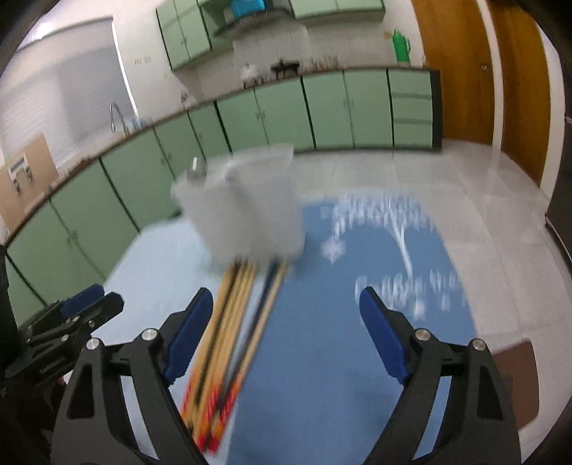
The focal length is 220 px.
depth from camera for point (168, 176)
A) 1.5m B) 5.7m C) 2.9m
A)
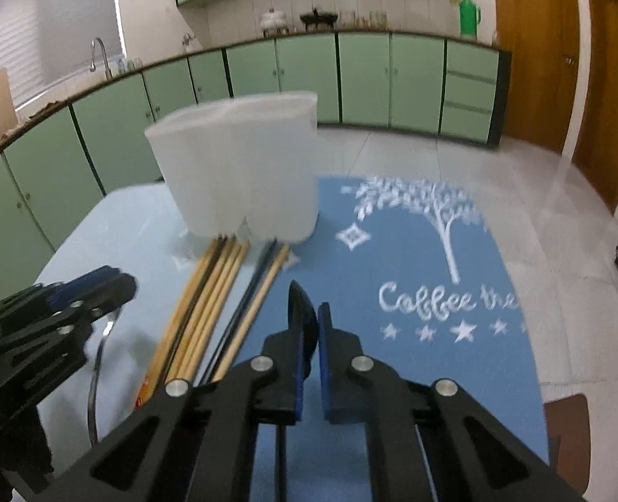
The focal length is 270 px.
depth from camera for point (358, 264)
A) 0.5m B) 1.1m C) 0.2m D) 0.1m
C)
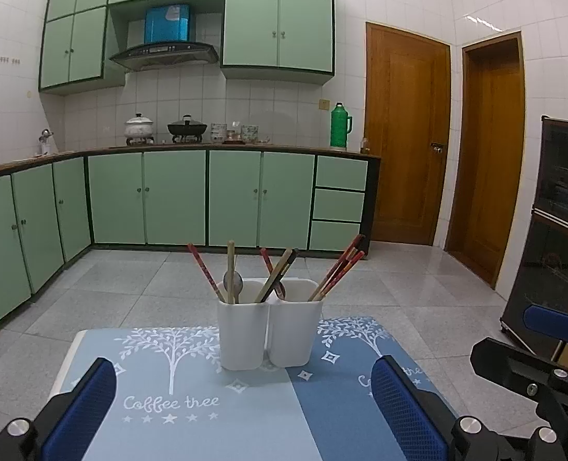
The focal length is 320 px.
depth from camera for point (393, 229)
A) 1.6m B) 0.4m C) 0.8m D) 2.9m
D)
